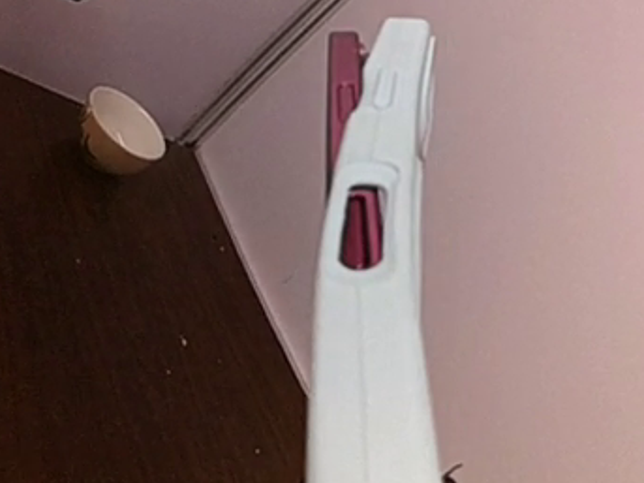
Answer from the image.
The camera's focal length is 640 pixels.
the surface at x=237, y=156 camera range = 97.2 centimeters
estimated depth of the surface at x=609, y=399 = 61.8 centimeters
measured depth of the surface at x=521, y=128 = 73.2 centimeters
